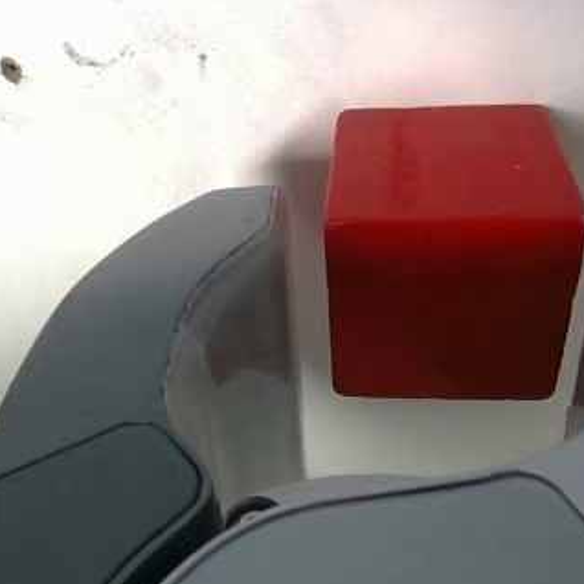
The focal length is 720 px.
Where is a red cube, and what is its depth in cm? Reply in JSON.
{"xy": [454, 208], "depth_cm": 11.1}
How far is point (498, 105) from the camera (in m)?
0.138
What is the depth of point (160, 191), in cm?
16.0
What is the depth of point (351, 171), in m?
0.123
